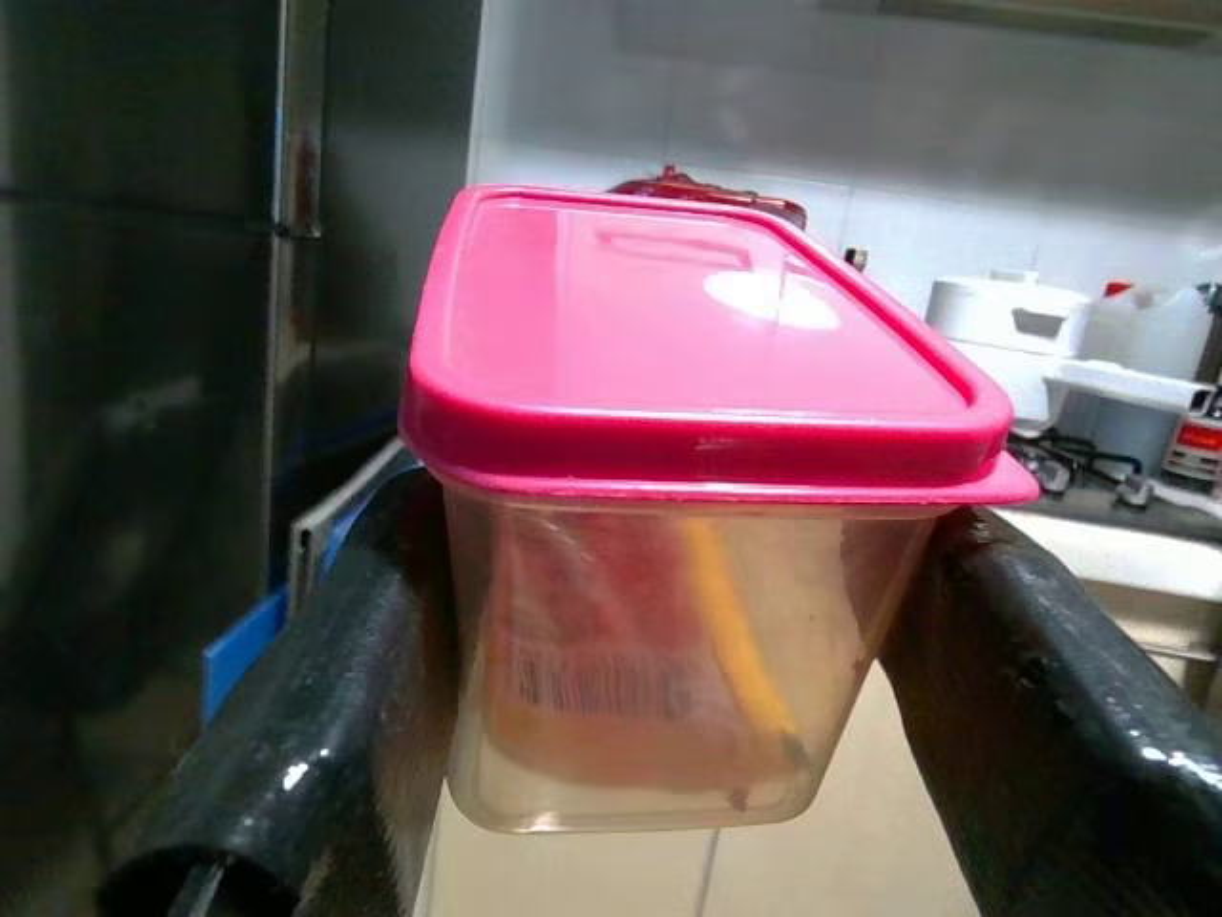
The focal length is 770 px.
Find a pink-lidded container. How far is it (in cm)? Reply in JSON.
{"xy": [697, 444], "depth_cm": 6.6}
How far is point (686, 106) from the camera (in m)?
1.074
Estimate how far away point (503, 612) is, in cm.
7.9
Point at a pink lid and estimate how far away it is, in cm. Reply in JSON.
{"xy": [617, 348], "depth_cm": 7.8}
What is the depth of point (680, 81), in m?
1.066
